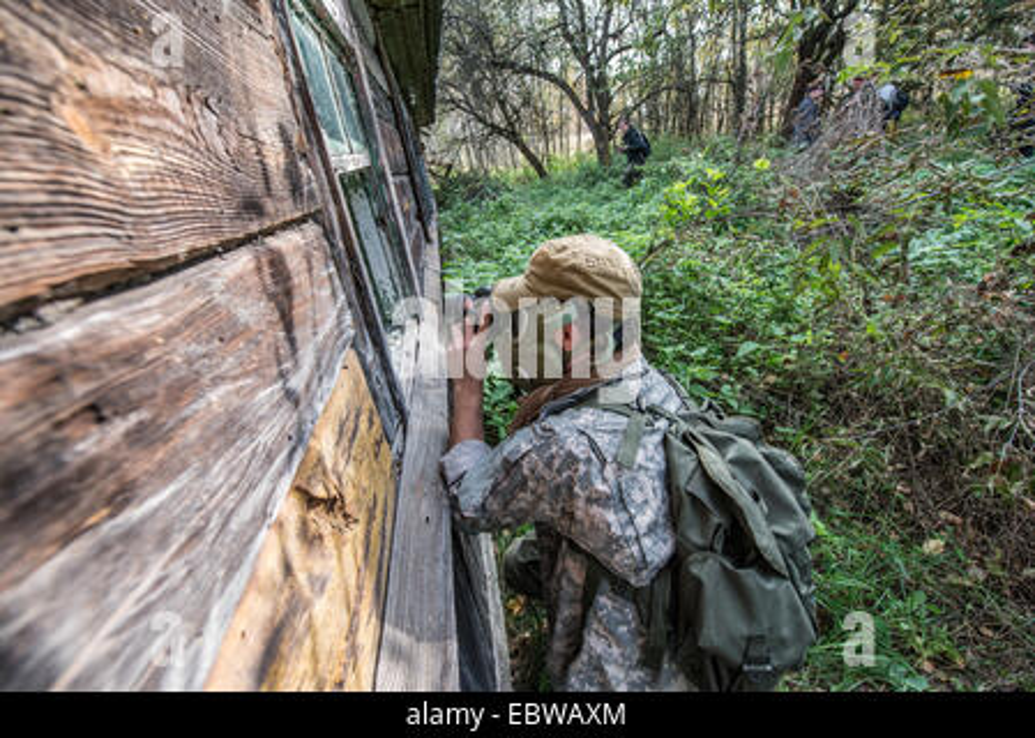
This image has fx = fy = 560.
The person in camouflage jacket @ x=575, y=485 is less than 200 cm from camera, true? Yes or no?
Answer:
Yes
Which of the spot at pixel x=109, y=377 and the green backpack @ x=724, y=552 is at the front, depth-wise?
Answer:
The spot at pixel x=109, y=377
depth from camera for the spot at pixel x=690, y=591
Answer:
89.9 cm
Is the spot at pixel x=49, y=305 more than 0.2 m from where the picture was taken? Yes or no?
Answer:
Yes
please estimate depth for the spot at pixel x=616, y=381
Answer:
109.1 cm
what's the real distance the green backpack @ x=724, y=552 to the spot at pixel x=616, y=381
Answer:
35.8 cm
